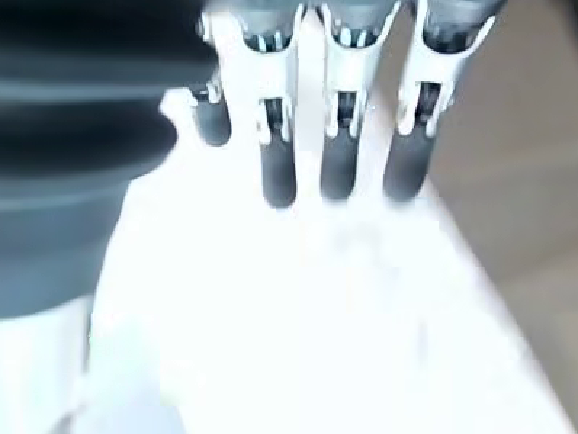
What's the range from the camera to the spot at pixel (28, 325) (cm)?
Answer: 9.8 cm.
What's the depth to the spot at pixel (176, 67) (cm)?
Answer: 6.3 cm.
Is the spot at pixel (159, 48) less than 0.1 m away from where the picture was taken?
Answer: Yes.
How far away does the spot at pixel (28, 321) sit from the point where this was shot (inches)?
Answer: 3.8 in.
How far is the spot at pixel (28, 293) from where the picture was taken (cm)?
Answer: 8.7 cm.
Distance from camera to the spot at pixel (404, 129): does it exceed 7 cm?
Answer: Yes.
